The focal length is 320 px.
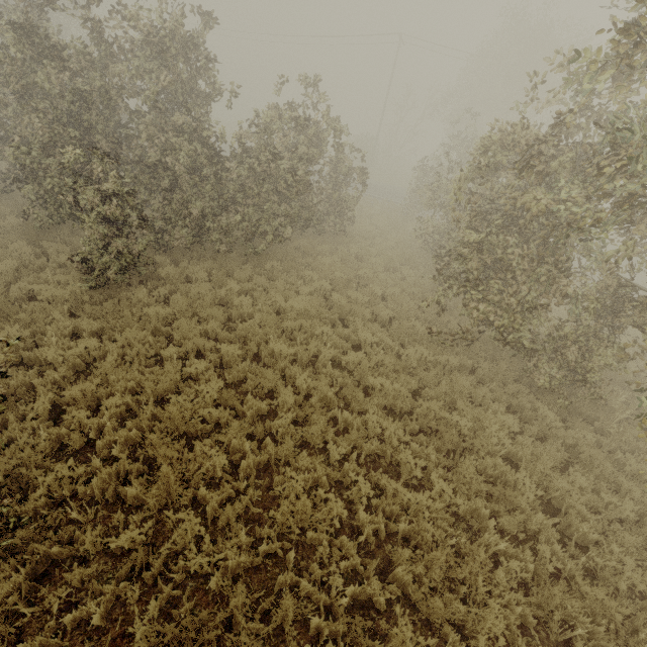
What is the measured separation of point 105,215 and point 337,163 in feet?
28.6

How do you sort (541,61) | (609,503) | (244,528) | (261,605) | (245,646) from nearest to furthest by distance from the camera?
(245,646), (261,605), (244,528), (609,503), (541,61)

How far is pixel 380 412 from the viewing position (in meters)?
6.61

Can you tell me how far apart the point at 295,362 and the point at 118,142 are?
8.18 meters

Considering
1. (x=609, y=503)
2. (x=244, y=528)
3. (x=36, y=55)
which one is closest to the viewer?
(x=244, y=528)

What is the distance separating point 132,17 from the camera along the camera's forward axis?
787cm

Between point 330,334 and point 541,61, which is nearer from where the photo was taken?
point 330,334

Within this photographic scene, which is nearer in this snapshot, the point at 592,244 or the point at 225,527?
the point at 225,527

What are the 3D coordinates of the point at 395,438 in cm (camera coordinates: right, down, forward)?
(126, 200, 564)

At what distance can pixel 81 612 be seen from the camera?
139 inches

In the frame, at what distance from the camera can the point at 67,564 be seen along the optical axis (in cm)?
397

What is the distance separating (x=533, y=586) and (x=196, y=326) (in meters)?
7.68

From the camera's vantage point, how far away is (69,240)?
10.6m

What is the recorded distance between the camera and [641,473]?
6102 millimetres

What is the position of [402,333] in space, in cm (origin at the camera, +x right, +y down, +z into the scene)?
(215, 26, 877)

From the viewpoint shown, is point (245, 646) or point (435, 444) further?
point (435, 444)

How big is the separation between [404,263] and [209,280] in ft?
25.7

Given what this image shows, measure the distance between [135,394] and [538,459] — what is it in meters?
7.64

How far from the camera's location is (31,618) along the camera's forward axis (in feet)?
11.5

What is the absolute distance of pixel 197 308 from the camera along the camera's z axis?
8.39m

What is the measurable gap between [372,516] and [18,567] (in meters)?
4.31

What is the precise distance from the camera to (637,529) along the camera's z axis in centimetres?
565
